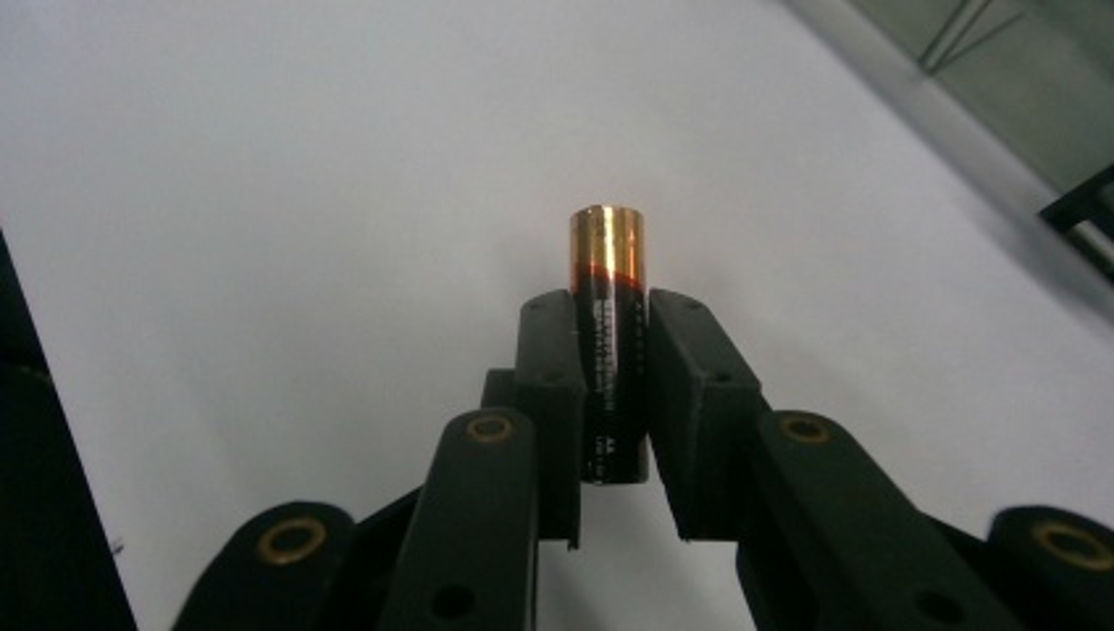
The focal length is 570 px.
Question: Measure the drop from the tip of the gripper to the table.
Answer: 0.028 meters.

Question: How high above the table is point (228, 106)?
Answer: 0.000 meters.

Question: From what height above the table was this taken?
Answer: 0.138 meters.

